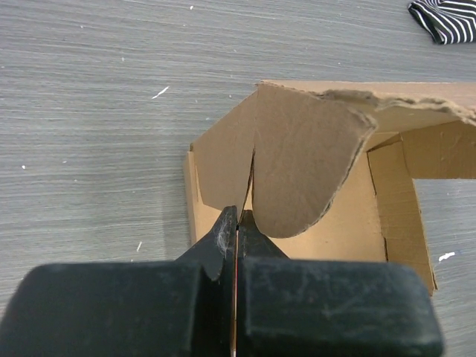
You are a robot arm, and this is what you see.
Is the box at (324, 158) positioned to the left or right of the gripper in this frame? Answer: right
